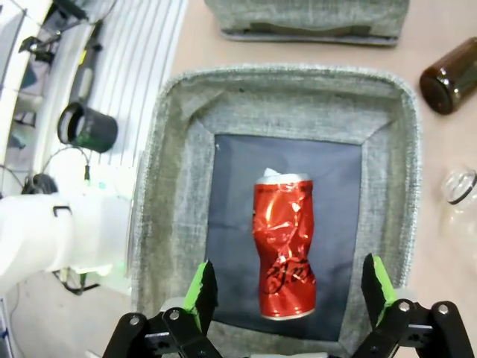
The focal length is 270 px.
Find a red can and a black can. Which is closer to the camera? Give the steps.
Red can: pixel (284, 223), depth: about 21.0 cm
Black can: pixel (86, 128), depth: about 43.1 cm
Compare the depths: 21.0 < 43.1
Closer: red can
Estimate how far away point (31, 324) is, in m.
1.146
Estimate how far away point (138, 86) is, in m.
0.493
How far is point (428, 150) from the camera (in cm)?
23.2
